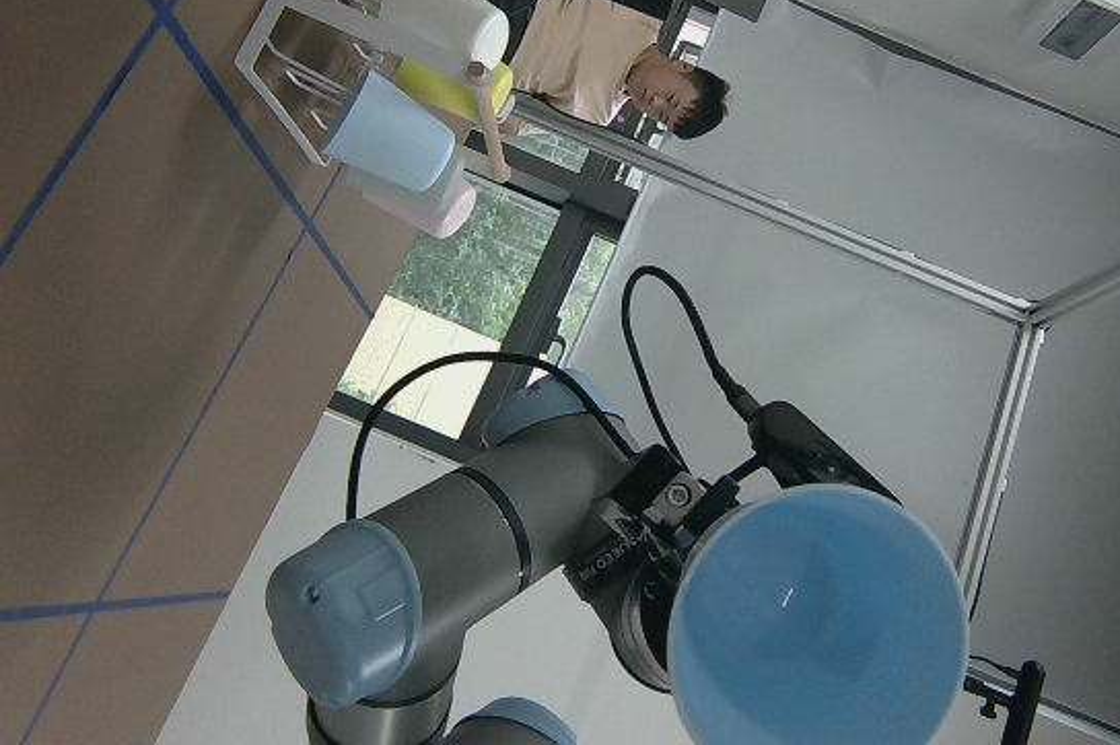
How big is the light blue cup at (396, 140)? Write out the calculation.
Actual span ≈ 8.2 cm
Edge pixels: (344, 109), (441, 168)
Span in pixels = √((441 - 344)² + (168 - 109)²) = 114 px
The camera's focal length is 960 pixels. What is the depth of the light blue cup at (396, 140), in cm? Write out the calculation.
Depth = focal length × actual span / span in pixels = 960 × 8.2 / 114 = 69.1 cm
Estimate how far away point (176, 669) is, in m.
1.13
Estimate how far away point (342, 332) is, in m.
1.24
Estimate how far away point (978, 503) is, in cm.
135.3
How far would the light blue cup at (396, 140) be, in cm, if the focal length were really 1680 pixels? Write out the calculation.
Depth = focal length × actual span / span in pixels = 1680 × 8.2 / 114 = 120.8 cm
